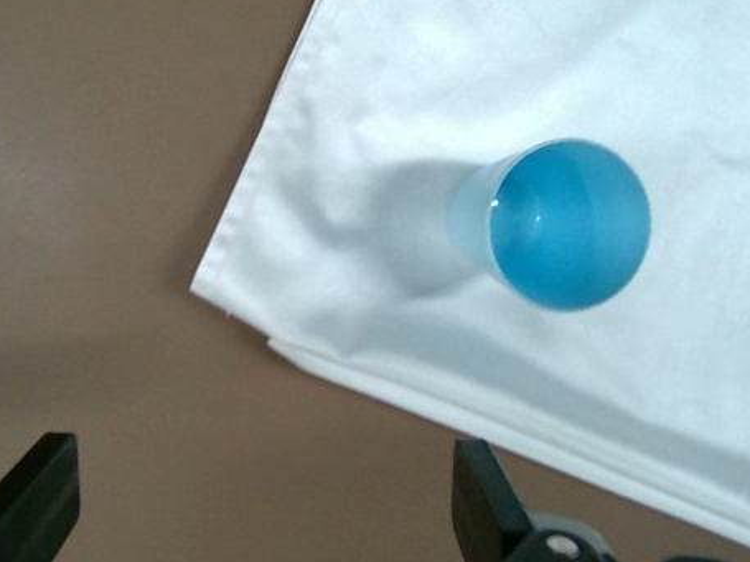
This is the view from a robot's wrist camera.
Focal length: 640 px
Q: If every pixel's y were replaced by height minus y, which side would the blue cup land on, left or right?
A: right
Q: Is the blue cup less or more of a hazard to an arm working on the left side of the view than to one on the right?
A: less
